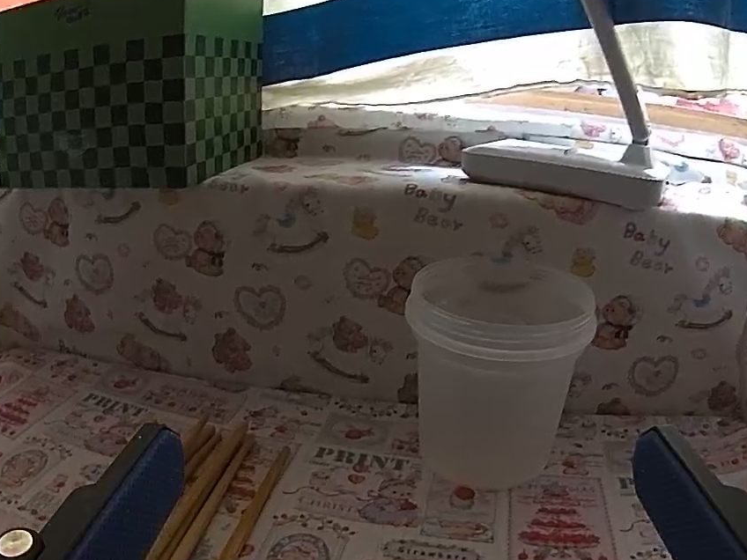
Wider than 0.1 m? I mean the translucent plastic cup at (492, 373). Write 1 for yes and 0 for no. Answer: 0
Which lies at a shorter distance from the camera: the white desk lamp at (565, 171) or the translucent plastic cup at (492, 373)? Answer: the translucent plastic cup
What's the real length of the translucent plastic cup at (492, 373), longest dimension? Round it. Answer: approximately 0.13 m
